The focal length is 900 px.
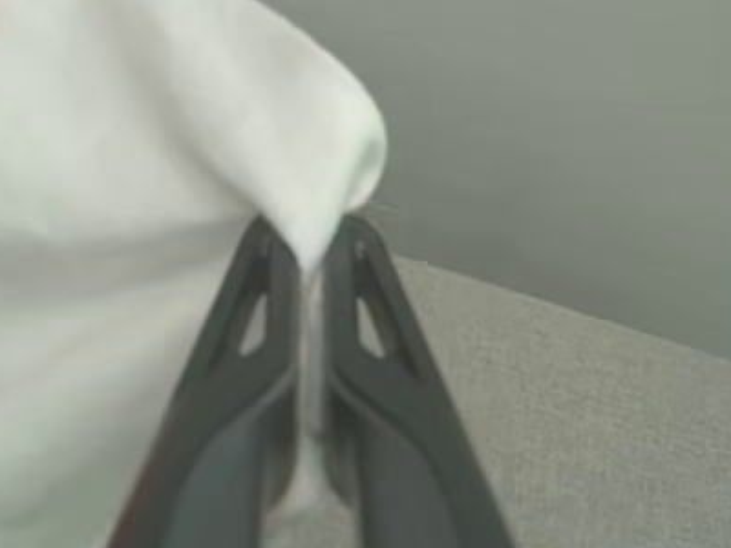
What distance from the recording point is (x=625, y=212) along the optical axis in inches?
25.97

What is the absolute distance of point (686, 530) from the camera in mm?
391

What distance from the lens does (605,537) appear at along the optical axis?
1.239ft

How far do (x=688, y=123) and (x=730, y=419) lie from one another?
22.0 centimetres

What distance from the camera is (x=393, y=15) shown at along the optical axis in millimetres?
567

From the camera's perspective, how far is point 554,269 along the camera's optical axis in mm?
720

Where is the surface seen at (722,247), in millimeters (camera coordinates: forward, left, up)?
(665, -253, 21)

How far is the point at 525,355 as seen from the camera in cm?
43.2

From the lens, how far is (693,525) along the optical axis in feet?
1.296

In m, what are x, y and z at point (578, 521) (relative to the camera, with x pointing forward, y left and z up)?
(0.379, -0.083, -0.097)

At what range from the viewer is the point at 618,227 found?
2.199 feet

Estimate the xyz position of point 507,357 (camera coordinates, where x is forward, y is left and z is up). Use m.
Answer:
(0.426, -0.064, -0.037)

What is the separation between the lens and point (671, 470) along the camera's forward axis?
0.409m
